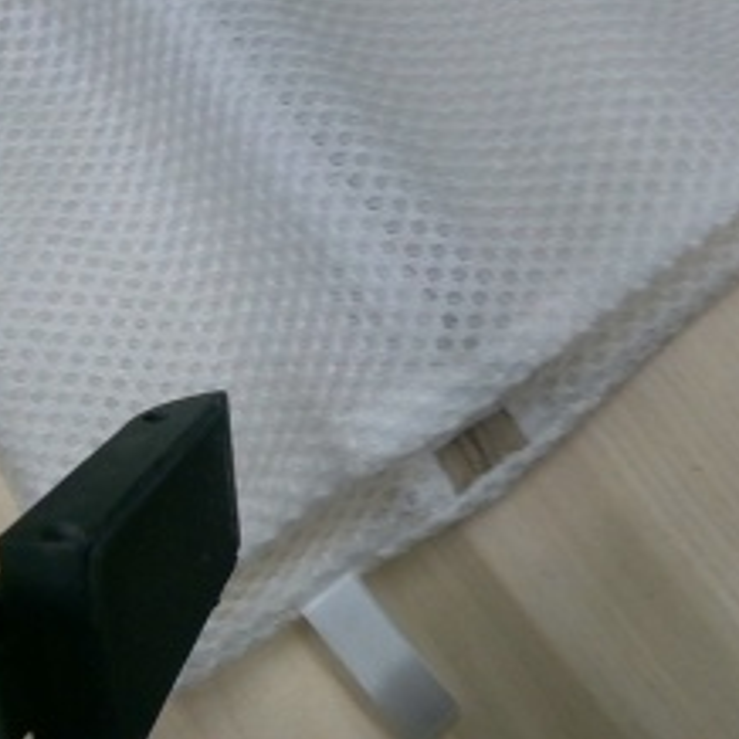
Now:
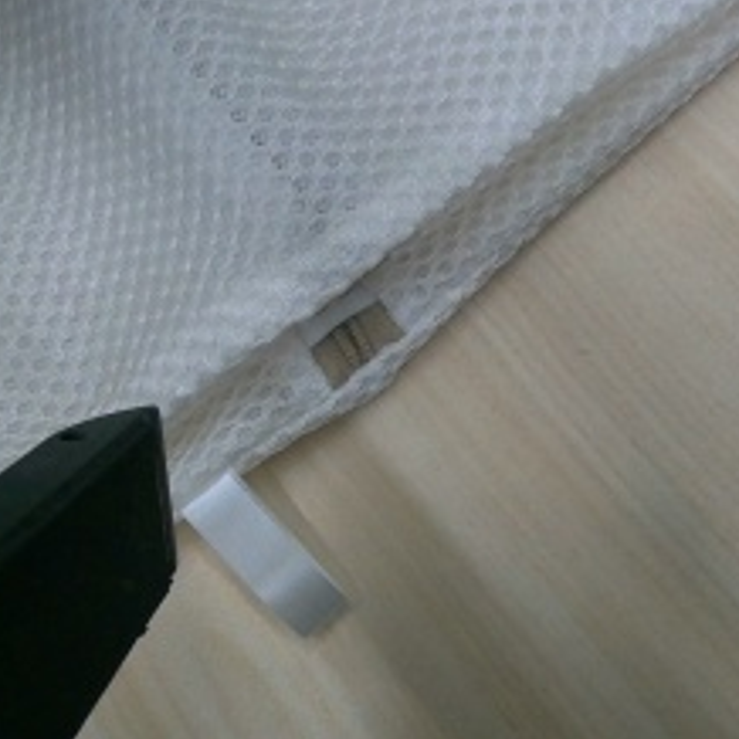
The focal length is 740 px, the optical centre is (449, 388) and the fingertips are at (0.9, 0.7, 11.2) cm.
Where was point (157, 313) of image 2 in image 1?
[294, 412]
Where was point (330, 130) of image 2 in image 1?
[481, 248]
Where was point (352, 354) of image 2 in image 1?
[477, 460]
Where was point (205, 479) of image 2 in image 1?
[327, 579]
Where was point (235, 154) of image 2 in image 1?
[387, 264]
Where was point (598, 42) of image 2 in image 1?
[736, 178]
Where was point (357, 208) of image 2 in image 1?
[508, 327]
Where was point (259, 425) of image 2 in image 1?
[384, 528]
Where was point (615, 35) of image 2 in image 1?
out of view
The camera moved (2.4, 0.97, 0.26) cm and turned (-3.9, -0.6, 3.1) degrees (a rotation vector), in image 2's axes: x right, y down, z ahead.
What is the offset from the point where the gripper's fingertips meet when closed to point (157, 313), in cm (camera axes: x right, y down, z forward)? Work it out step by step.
Same point in image 1: (294, 412)
Lens distortion: small
Without the rotation = (294, 412) rotated by (3.9, 0.6, -3.1) degrees = (302, 370)
Parallax in x = 302 − 157 = 145 px
Pixels from centre = 302 − 449 = -147 px
Depth = (focal length × move right − pixels from centre × move ahead) ÷ parallax = (740 × 2.4 − (-147) × 0.26) ÷ 145 = (1776 − (-38.22)) ÷ 145 = 1814.22 ÷ 145 = 12.5 cm
Right of the camera = (x − centre x) × depth ÷ focal length = (157 − 449) × 12.5 ÷ 740 = -4.9 cm
Down from the camera = (y − centre y) × depth ÷ focal length = (313 − 388) × 12.5 ÷ 740 = -1.3 cm
From the fingertips = (right, down, depth) − fingertips = (-4.9, -1.3, 12.5) − (0.9, 0.7, 11.2) = (-5.8, -2.0, 1.3) cm
Would closing now pinch that exact spot? no
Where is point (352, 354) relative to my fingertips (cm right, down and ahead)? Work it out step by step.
Same point in image 1: (477, 460)
Lens distortion: small
Without the rotation = (477, 460) rotated by (3.9, 0.6, -3.1) degrees = (487, 408)
Parallax in x = 487 − 352 = 135 px
Pixels from centre = 487 − 449 = 38 px
Depth = (focal length × move right − pixels from centre × move ahead) ÷ parallax = (740 × 2.4 − 38 × 0.26) ÷ 135 = (1776 − 9.88) ÷ 135 = 1766.12 ÷ 135 = 13.1 cm
Right of the camera = (x − centre x) × depth ÷ focal length = (352 − 449) × 13.1 ÷ 740 = -1.7 cm
Down from the camera = (y − centre y) × depth ÷ focal length = (354 − 388) × 13.1 ÷ 740 = -0.6 cm
From the fingertips = (right, down, depth) − fingertips = (-1.7, -0.6, 13.1) − (0.9, 0.7, 11.2) = (-2.6, -1.3, 1.9) cm
Would closing now pinch that exact spot? no
